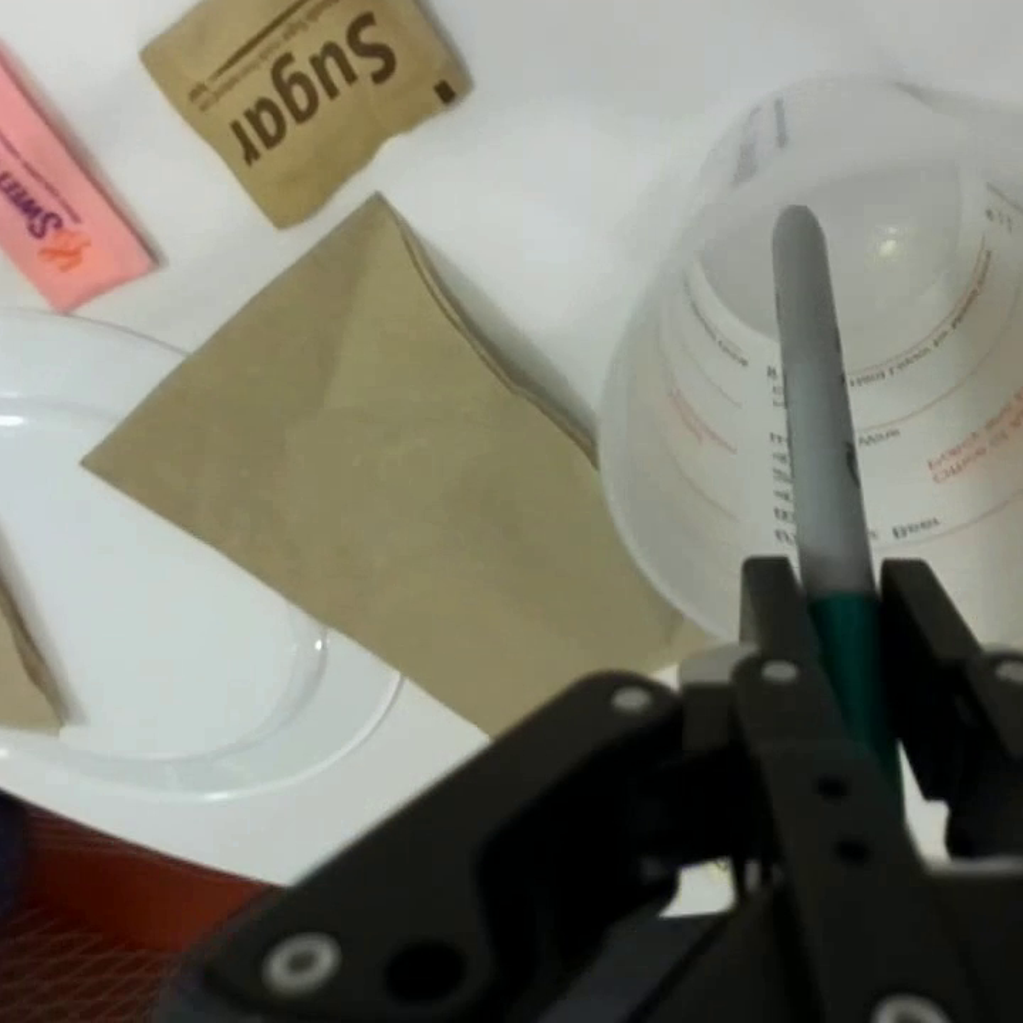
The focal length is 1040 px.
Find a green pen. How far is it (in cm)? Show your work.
Location: (823, 438)
Endpoints: (793, 506), (862, 496)
Apparent size = √((862 - 793)² + (506 - 496)²) = 70 px
True size ≈ 1.1 cm
Distance = focal length · true size / apparent size = 1040 · 1.1 / 70 = 16.3 cm
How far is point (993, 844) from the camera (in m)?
0.113
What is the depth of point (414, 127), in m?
0.244
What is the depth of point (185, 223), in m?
0.261
